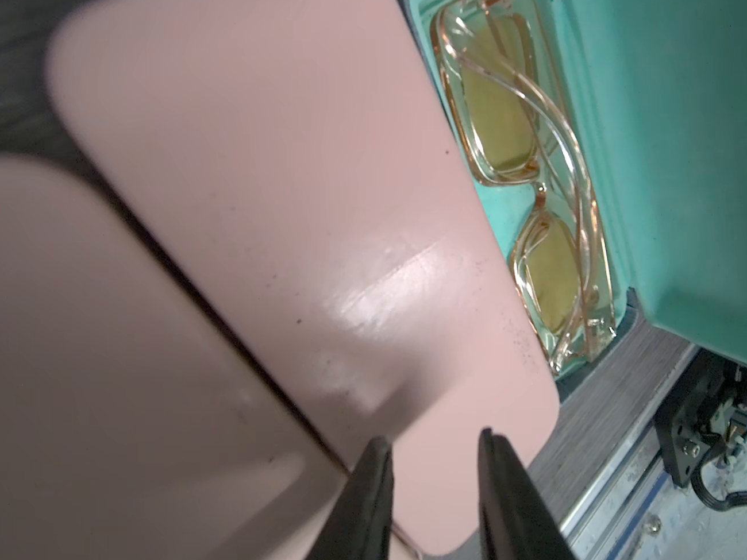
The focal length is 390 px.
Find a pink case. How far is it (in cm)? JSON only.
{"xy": [243, 93], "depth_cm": 7.1}
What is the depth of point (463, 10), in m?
0.12
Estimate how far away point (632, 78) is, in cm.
13.6
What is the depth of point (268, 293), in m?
0.08
